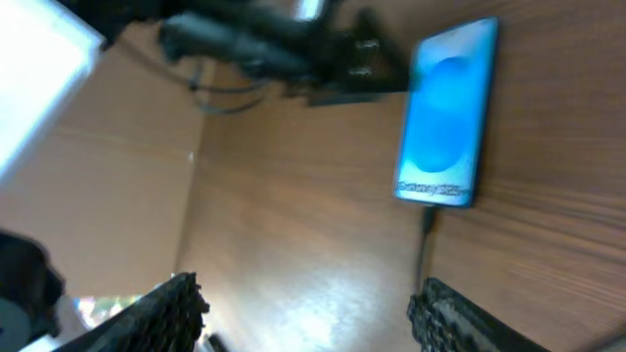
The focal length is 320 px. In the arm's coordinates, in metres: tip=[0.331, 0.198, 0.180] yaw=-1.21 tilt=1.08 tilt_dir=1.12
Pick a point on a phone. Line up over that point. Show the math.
Phone: at (453, 58)
Going straight down, the gripper lands at: (541, 276)
Offset right in the picture ≈ -0.035 m
Offset up in the picture ≈ 0.182 m
Picture right, in the arm's axes = (cos(yaw), sin(yaw)) = (cos(-1.21), sin(-1.21)) = (0.353, -0.936)
Picture up, in the arm's axes = (-sin(yaw), cos(yaw)) = (0.936, 0.353)
Move = offset right × picture right + offset up × picture up = -0.035 × (0.353, -0.936) + 0.182 × (0.936, 0.353) = (0.158, 0.097) m
Target = tip + move = (0.331, 0.198) + (0.158, 0.097) = (0.489, 0.295) m
Length of the move = √(0.158² + 0.097²) = 0.185 m
Lined up before moving (within 0.02 m)? 0.185 ≥ 0.02, so no
